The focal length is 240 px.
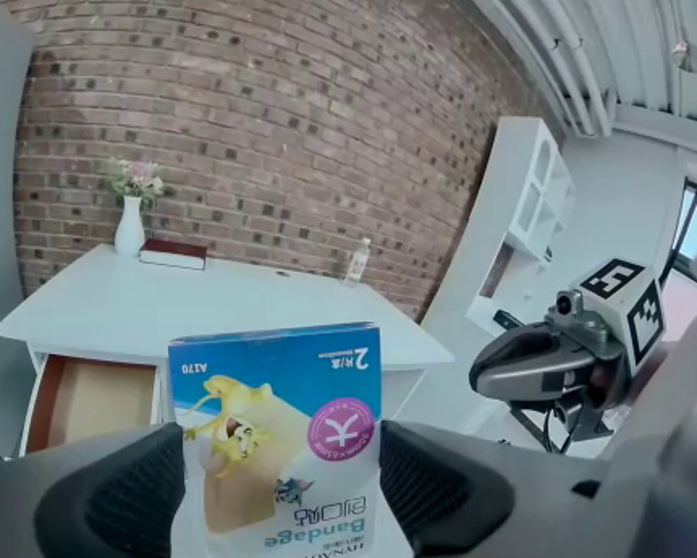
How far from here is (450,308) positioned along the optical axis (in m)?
1.565

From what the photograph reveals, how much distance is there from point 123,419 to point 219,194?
84.7 cm

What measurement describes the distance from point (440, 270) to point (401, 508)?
1.782 meters

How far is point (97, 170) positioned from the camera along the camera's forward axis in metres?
0.571

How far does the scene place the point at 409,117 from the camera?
1.171m

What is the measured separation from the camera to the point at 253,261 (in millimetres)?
1030

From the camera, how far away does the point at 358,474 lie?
0.270 feet

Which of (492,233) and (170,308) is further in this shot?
(492,233)

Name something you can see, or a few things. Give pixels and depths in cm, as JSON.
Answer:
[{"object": "small bandage packet", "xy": [280, 468], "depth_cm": 7.2}, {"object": "drawer", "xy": [94, 398], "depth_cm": 35.9}]

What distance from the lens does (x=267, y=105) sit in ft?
2.734

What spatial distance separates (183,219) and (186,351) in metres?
0.988

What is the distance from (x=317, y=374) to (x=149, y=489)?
0.215ft

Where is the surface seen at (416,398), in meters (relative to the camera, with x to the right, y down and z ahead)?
(0.492, 0.798, 1.576)

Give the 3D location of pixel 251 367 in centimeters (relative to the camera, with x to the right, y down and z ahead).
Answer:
(-3.1, 2.9, 7.2)

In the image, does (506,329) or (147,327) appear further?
(506,329)

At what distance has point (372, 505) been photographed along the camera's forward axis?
84 mm

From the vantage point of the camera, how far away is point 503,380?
0.180 meters

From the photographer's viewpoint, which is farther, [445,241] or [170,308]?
[445,241]
